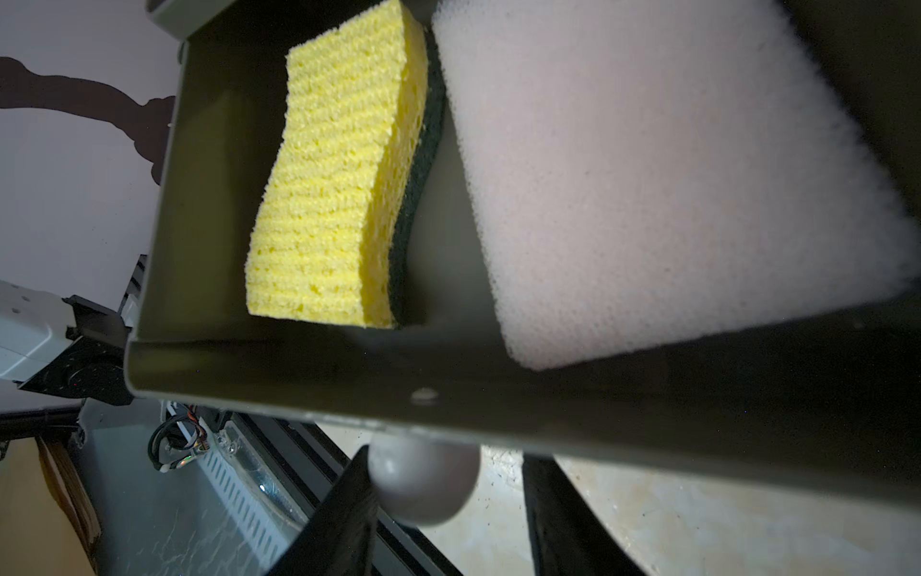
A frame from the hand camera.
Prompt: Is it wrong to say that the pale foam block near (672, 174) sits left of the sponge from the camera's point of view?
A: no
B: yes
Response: B

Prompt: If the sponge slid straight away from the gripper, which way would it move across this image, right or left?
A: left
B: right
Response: A

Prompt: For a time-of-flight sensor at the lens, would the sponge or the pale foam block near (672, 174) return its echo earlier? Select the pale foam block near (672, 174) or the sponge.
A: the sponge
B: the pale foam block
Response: B

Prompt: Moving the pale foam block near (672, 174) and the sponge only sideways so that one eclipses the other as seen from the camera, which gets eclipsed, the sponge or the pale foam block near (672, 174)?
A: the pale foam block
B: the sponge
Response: B

